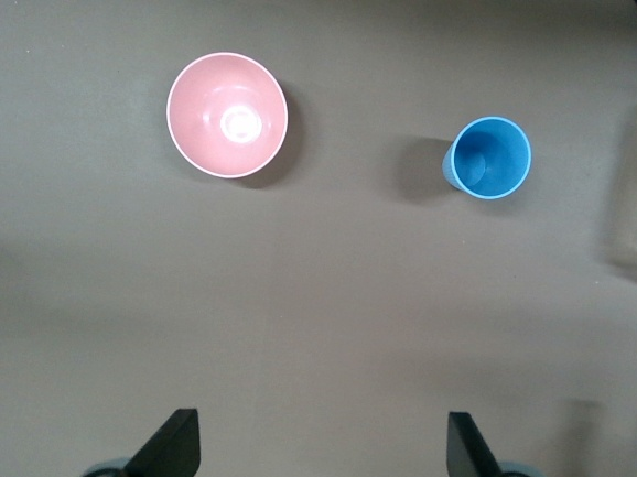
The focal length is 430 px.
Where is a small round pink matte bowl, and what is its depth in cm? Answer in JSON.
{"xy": [226, 105], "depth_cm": 51.3}
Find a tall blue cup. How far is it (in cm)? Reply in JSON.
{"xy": [488, 159], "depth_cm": 52.9}
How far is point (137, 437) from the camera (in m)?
0.591
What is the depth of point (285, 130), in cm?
48.4
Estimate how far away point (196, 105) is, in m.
0.499
